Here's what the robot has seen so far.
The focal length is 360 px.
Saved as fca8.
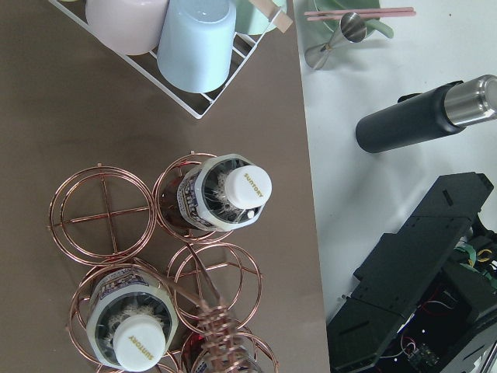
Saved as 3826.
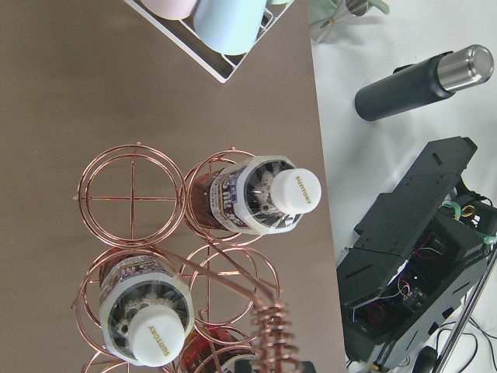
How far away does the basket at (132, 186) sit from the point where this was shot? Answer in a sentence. The camera sees the basket at (132, 186) at a depth of 45.6 cm.
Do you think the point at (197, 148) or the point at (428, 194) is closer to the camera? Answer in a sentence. Weighing the point at (197, 148) against the point at (428, 194) for camera distance, the nearer is the point at (197, 148).
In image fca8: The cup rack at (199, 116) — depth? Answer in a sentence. The picture puts the cup rack at (199, 116) at a depth of 45.4 cm.
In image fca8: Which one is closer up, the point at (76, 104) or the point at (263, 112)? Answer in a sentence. Of the two, the point at (76, 104) and the point at (263, 112), the one nearest the camera is the point at (76, 104).
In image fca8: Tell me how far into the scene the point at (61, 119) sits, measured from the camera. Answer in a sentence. The point at (61, 119) has a depth from the camera of 41.2 cm.
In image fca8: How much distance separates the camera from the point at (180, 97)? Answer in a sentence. From the lens, the point at (180, 97) is about 45.6 cm away.
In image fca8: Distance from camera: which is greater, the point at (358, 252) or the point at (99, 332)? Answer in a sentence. Of the point at (358, 252) and the point at (99, 332), the more remote from the camera is the point at (358, 252).
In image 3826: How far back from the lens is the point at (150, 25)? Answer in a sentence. The distance from the camera to the point at (150, 25) is 47.5 cm.
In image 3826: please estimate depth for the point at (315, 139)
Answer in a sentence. The estimated depth of the point at (315, 139) from the camera is 56.3 cm.
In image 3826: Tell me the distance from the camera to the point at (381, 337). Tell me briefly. The depth of the point at (381, 337) is 52.3 cm.
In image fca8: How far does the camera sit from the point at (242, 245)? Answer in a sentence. The distance from the camera to the point at (242, 245) is 47.0 cm.
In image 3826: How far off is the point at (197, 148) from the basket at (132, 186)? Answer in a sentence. The distance separating the basket at (132, 186) and the point at (197, 148) is roughly 10.0 cm.
